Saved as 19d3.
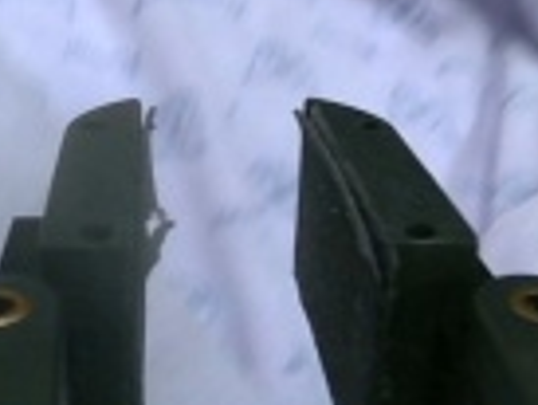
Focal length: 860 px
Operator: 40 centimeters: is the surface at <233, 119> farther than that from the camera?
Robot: no
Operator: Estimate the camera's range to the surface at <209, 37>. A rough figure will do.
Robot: approximately 29 centimeters
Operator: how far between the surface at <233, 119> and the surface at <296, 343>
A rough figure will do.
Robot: approximately 8 centimeters
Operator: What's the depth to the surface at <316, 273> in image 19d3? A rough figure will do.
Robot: approximately 10 centimeters
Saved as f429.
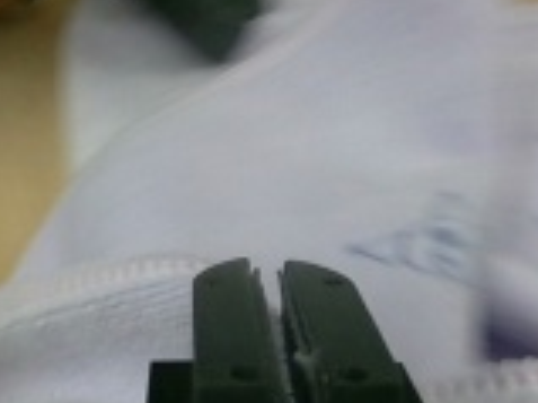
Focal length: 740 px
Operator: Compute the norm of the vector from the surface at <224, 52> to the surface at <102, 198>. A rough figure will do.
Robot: approximately 7 centimeters
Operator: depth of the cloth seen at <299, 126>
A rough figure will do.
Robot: approximately 22 centimeters
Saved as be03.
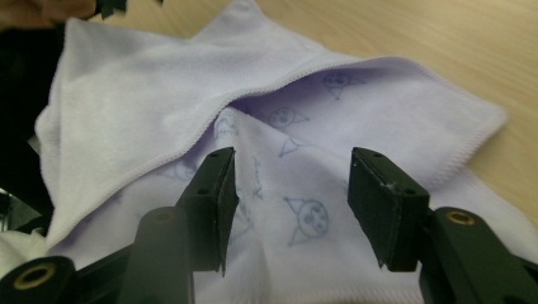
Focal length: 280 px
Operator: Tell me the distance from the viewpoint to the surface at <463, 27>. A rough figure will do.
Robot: approximately 21 centimeters
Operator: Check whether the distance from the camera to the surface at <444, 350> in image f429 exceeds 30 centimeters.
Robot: no
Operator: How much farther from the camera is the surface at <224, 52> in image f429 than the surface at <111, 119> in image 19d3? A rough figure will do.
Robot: 15 centimeters
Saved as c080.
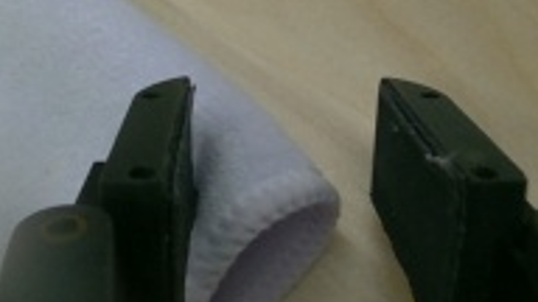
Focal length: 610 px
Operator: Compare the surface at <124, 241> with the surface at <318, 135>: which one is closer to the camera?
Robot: the surface at <124, 241>
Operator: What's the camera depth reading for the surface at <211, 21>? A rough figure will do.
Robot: approximately 14 centimeters
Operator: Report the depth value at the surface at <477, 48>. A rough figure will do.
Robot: approximately 13 centimeters
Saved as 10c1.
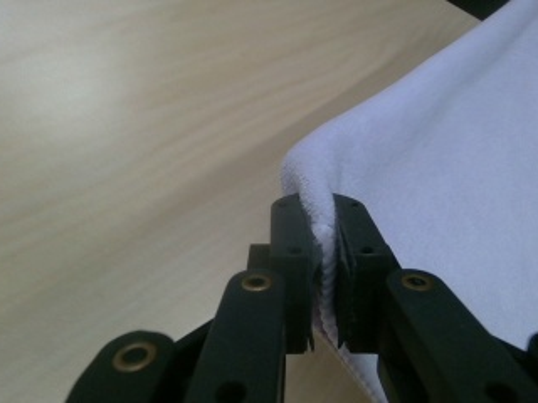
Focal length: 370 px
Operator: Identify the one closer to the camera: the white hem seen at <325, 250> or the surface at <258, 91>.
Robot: the white hem seen at <325, 250>
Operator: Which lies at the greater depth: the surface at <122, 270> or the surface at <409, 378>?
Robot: the surface at <122, 270>
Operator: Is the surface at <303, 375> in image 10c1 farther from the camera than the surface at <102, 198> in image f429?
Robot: no
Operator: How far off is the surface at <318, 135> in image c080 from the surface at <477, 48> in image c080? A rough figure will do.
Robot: approximately 4 centimeters
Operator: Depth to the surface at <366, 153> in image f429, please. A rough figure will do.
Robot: approximately 21 centimeters
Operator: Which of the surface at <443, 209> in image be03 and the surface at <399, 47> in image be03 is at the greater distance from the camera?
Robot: the surface at <399, 47> in image be03
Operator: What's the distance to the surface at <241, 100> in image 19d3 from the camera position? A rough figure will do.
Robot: approximately 28 centimeters
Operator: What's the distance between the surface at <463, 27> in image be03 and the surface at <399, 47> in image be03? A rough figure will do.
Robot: approximately 5 centimeters
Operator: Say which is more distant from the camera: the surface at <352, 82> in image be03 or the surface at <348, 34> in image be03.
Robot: the surface at <348, 34> in image be03
